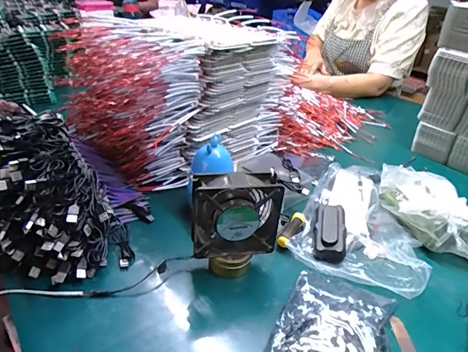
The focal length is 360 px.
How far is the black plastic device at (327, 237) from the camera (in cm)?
59.1
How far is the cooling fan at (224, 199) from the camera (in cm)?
50.6
